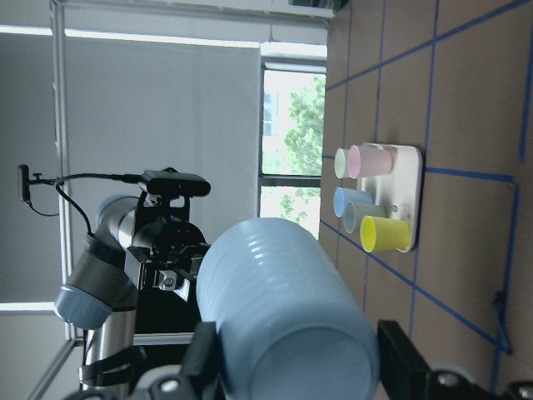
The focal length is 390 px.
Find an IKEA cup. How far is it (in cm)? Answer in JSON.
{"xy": [367, 160], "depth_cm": 85.9}
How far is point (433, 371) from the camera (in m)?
0.115
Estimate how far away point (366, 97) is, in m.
1.042
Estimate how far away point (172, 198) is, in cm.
46.0
